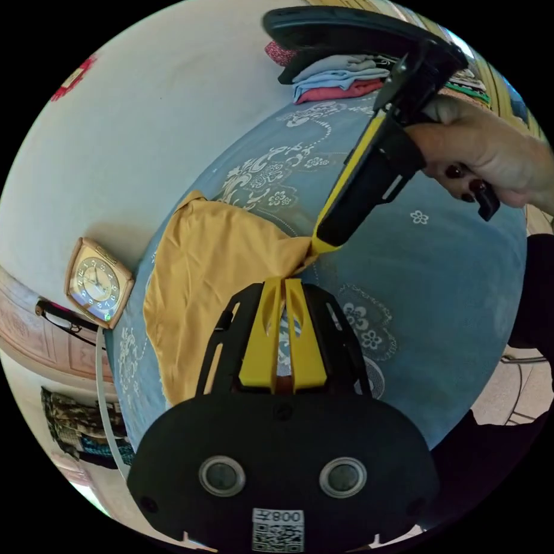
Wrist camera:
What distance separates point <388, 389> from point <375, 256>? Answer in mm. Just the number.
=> 167
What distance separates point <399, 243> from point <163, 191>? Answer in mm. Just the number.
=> 967
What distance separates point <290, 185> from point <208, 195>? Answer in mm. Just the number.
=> 353
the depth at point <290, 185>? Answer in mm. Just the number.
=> 346
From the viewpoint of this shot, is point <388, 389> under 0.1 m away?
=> no
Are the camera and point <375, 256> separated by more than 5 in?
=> yes
